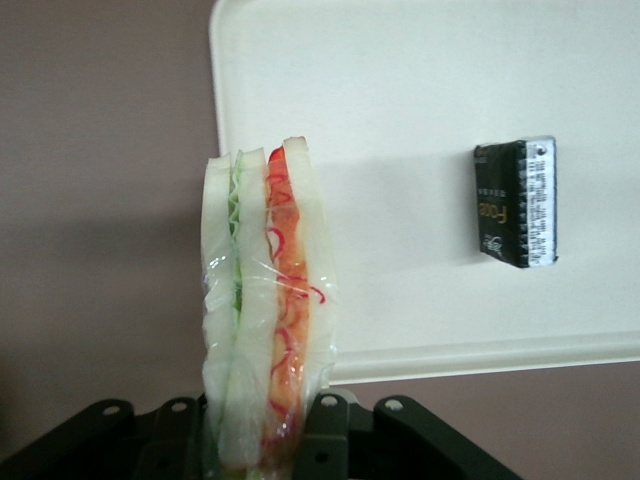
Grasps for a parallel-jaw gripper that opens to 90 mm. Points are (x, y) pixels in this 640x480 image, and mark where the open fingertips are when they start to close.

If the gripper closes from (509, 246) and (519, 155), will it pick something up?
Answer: No

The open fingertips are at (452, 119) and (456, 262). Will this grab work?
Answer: No

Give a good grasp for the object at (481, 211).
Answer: [[505, 268], [524, 130]]

